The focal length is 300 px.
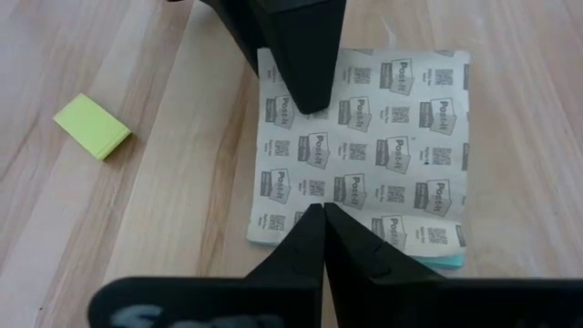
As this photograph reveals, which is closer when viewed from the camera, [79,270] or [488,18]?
[79,270]

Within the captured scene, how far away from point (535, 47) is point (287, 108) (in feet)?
0.461

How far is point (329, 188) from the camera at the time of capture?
0.111m

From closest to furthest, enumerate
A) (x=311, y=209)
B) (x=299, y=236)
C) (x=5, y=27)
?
(x=299, y=236) < (x=311, y=209) < (x=5, y=27)

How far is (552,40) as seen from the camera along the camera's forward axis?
153mm

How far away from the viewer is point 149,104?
16.3 cm

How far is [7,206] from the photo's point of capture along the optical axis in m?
0.149

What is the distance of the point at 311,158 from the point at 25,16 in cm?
22.6

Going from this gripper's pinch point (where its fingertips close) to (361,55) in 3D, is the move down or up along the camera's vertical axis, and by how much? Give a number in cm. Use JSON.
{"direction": "up", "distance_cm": 5.8}

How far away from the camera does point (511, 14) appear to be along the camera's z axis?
161 mm

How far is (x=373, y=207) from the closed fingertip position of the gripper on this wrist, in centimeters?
2.0

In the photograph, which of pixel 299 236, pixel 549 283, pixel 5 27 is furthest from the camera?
pixel 5 27

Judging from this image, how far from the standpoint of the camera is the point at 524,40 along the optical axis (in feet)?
0.505

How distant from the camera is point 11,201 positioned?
150 mm

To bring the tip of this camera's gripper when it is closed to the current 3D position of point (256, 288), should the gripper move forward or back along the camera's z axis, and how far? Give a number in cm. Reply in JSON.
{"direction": "back", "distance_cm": 7.4}

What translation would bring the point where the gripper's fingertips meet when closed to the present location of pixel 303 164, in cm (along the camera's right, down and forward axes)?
(-0.6, -1.9, 0.2)

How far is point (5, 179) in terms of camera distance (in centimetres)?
15.4

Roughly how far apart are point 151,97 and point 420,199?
0.483 feet

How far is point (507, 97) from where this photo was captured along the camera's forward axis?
14.4 centimetres

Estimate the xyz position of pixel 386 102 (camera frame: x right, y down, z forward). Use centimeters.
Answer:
(3.3, -2.3, 10.5)

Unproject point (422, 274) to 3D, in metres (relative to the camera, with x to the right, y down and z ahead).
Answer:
(0.026, 0.022, 0.059)

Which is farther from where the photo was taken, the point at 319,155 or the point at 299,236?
the point at 319,155

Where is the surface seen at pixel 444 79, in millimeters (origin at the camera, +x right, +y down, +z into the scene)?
(54, -31, 104)

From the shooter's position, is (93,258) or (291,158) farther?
(93,258)

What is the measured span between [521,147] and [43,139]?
0.246m

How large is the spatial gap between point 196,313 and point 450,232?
0.102 m

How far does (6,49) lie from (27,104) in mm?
49
